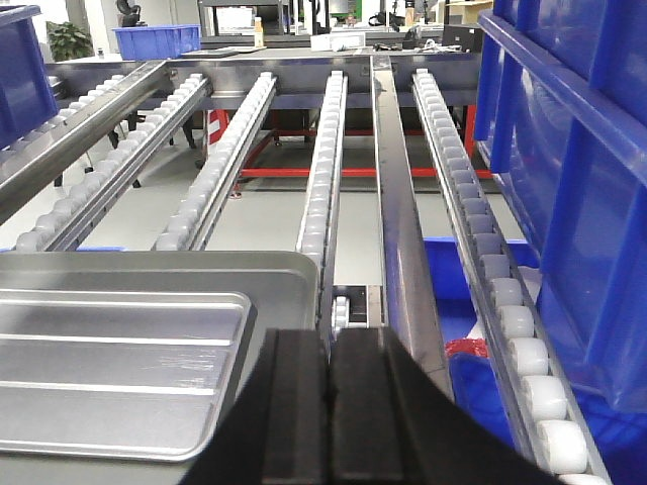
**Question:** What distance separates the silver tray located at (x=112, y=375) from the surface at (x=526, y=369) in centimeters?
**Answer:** 28.7

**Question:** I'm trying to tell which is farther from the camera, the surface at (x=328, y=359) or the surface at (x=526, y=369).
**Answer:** surface at (x=526, y=369)

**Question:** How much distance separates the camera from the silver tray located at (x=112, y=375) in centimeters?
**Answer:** 34.4

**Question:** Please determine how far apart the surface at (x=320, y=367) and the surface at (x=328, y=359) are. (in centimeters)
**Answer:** 0.5

